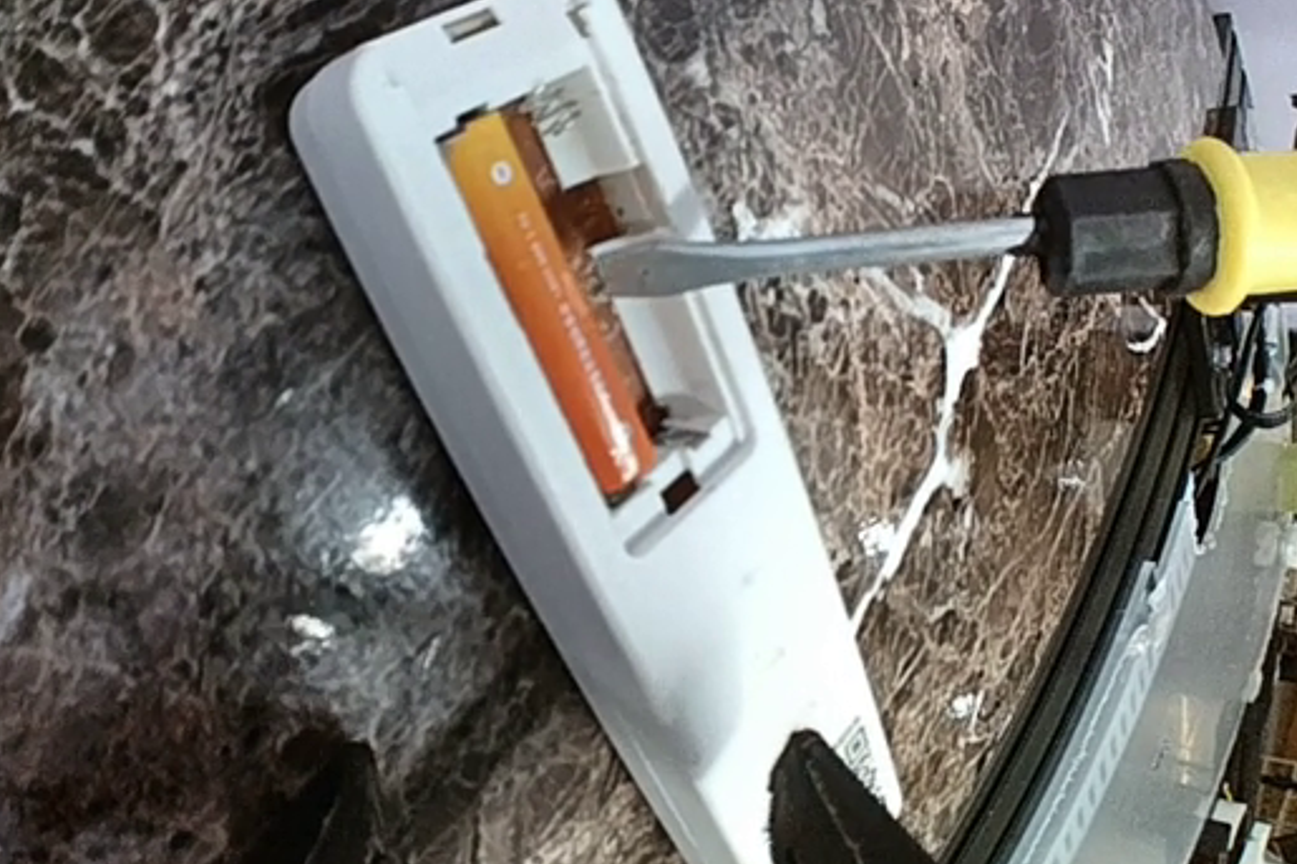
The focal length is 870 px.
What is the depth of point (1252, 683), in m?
0.520
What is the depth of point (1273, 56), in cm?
43.9
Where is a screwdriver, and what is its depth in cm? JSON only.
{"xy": [1217, 227], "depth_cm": 7.0}
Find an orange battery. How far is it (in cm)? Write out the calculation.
Location: (545, 293)
Edges: (465, 123), (634, 484)
Size in the image = √((634 - 465)² + (484 - 123)²) = 399 px
Physical size ≈ 4.3 cm
Distance = focal length · physical size / size in the image = 870 · 4.3 / 399 = 9.4 cm
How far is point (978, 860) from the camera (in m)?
0.198
